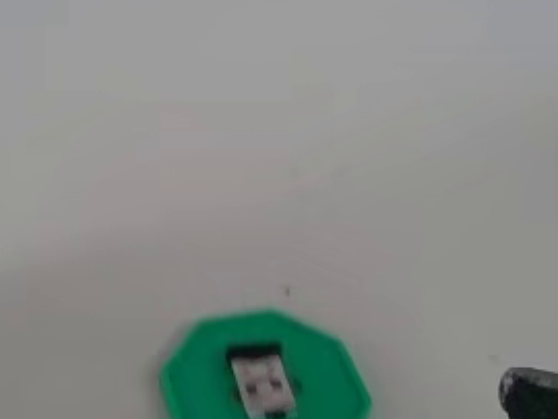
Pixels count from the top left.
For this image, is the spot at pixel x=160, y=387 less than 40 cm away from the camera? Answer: yep
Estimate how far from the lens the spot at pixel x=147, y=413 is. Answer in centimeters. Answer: 18.0 cm
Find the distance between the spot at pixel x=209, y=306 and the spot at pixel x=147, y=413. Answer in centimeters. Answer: 3.8 cm
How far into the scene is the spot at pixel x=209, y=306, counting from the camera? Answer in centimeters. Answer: 20.8 cm
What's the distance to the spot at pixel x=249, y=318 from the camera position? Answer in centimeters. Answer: 20.4 cm
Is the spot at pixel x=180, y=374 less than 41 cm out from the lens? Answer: yep
